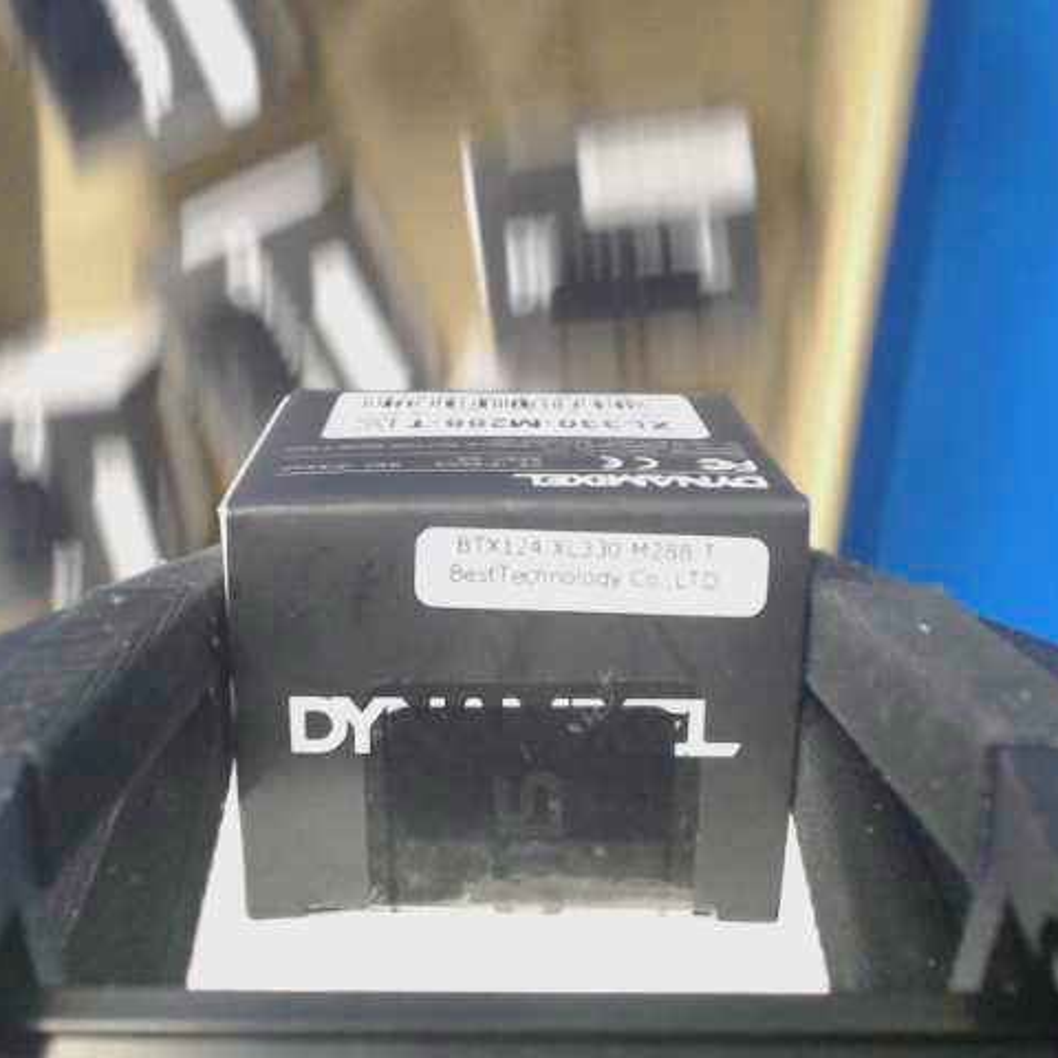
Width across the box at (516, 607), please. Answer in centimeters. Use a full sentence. The estimated width of the box at (516, 607) is 5.2cm.
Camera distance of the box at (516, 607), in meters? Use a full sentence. The box at (516, 607) lies at roughly 0.130m from the camera.
